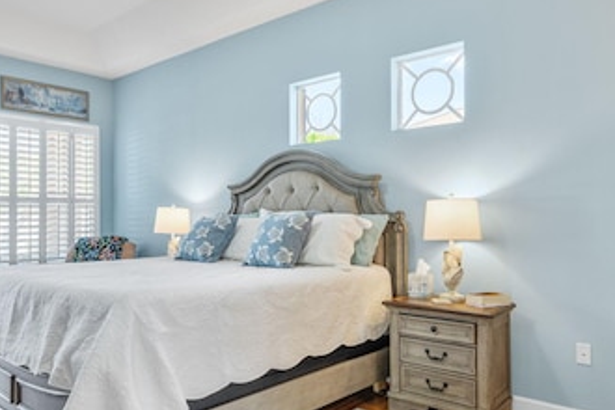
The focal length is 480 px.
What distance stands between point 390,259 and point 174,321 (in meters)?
1.85

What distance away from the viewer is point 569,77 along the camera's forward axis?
111 inches

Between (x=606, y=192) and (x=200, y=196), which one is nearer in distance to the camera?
(x=606, y=192)

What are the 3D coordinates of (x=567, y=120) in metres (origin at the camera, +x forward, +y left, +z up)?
(2.80, -1.45, 0.46)

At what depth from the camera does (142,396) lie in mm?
1744

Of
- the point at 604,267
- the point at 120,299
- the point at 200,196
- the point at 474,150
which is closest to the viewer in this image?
the point at 120,299

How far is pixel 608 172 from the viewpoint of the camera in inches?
105

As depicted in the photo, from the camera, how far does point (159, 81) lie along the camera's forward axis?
548 centimetres

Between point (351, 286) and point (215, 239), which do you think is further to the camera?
point (215, 239)

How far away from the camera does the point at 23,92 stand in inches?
208

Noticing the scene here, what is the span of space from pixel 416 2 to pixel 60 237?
4544mm

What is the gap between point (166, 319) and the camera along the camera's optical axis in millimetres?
1904

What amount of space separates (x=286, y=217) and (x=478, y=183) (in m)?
1.27

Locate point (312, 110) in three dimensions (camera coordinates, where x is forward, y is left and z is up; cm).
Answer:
(416, -3, 78)

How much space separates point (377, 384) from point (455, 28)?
2377 mm

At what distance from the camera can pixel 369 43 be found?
12.1 feet

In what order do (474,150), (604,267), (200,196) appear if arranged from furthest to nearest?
(200,196)
(474,150)
(604,267)

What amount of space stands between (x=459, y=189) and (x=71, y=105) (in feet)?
15.4

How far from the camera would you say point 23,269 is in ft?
9.09

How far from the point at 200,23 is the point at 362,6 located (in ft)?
5.25

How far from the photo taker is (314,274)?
276 cm

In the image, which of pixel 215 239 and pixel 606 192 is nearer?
pixel 606 192

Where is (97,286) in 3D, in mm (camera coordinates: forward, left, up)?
(2109, 945, -371)
